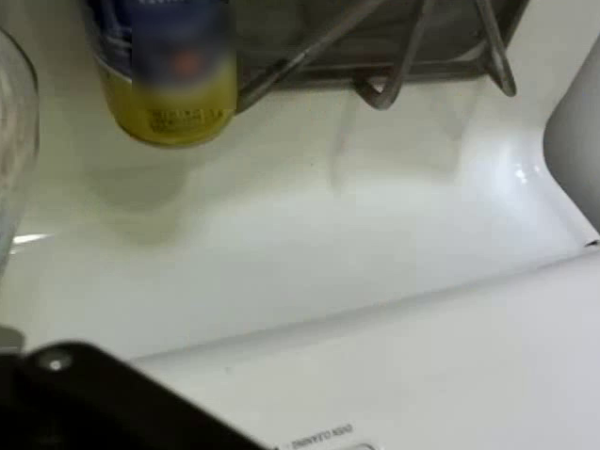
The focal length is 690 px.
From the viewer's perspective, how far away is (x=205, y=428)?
0.098 metres

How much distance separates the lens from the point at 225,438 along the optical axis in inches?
3.78

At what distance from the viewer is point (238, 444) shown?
0.095 m

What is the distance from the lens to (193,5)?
19.0cm
